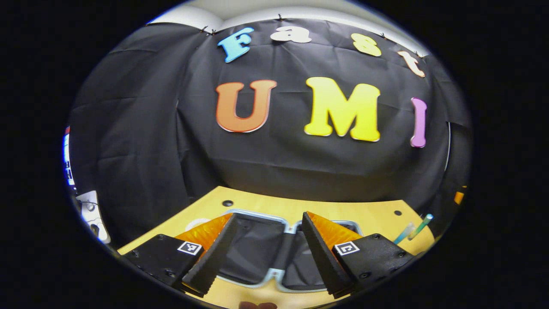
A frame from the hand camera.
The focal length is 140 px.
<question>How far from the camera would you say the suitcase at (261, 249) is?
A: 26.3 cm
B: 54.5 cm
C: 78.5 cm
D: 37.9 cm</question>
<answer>A: 26.3 cm</answer>
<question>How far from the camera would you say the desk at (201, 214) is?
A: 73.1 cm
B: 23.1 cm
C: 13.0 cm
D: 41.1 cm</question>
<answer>D: 41.1 cm</answer>
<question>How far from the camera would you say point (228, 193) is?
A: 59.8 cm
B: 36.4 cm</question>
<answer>A: 59.8 cm</answer>
